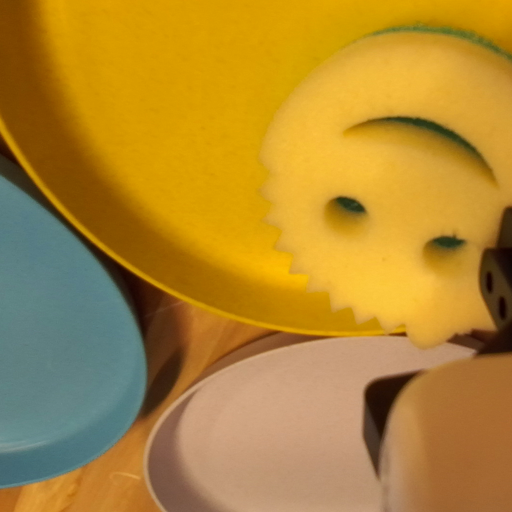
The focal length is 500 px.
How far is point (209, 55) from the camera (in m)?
0.177
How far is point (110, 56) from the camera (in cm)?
17.5
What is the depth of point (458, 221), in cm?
15.8
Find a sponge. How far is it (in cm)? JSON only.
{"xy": [408, 189], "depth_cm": 15.7}
